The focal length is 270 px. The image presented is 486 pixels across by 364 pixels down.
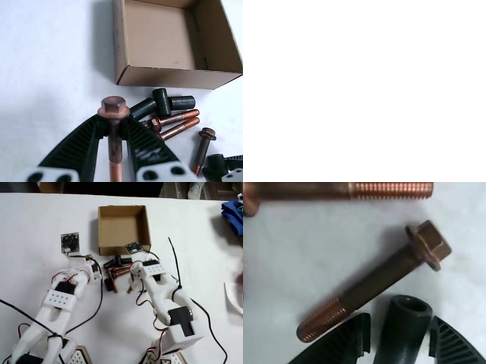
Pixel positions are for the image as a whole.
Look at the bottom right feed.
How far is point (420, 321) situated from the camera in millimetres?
114

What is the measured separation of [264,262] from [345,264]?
36 mm

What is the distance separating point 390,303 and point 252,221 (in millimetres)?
71

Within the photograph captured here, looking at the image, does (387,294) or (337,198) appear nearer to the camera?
(337,198)

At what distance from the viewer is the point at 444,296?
12.5 cm

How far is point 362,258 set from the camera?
0.401 ft

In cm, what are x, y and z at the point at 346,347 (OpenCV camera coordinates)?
(-0.7, 3.0, 10.7)

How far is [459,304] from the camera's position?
0.413 ft

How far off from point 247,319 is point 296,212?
6.1 centimetres

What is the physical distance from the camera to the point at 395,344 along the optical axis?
0.12 meters

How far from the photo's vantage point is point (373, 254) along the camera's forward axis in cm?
12.1

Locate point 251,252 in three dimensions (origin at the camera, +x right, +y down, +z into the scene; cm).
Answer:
(-5.0, -0.9, 12.4)

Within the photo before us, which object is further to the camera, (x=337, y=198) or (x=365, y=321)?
(x=365, y=321)

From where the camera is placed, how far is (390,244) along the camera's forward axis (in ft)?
0.39

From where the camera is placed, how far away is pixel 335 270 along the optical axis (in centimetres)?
12.5

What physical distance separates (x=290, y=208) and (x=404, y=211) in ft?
0.16
